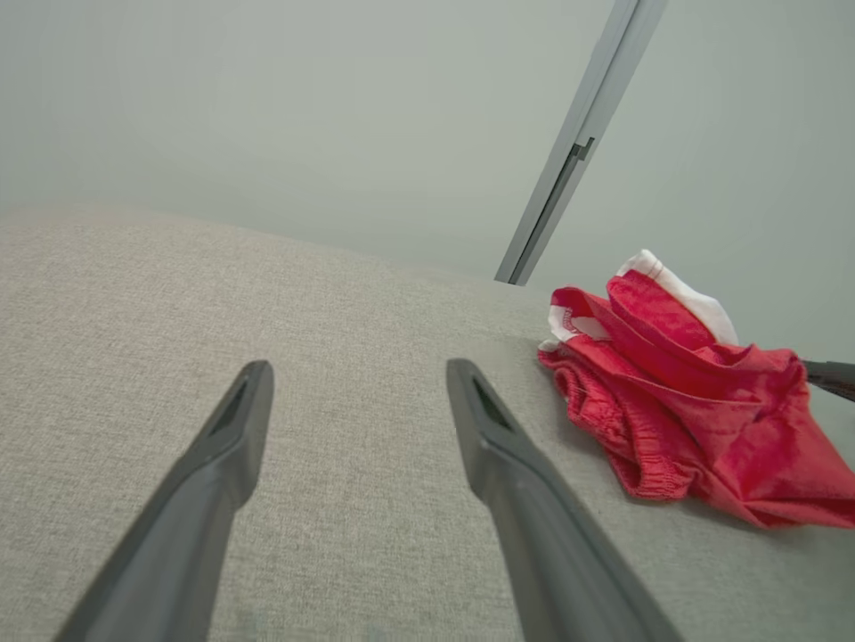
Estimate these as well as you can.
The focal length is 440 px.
1. width check, the garment located at x=691, y=419 vs 30 centimetres: is it wider
Return a boolean.
false
2. camera to the garment located at x=691, y=419 distance pls
Its depth is about 22.9 centimetres.
